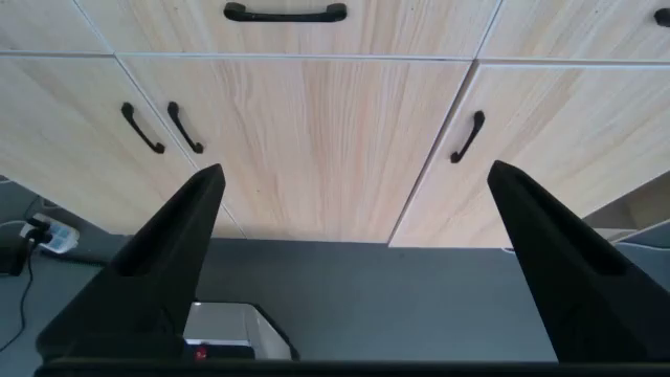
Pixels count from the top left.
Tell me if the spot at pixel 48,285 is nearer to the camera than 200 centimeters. yep
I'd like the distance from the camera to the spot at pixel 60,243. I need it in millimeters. Roughly 981 millimeters from the viewpoint.
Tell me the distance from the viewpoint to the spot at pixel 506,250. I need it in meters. Close to 1.109 meters.
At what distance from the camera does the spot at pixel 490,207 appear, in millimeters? The spot at pixel 490,207 sits about 726 millimeters away.
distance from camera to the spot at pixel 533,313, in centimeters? The spot at pixel 533,313 sits about 102.2 centimeters away.
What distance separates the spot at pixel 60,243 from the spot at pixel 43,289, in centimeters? Roughly 12.9 centimeters in a straight line.
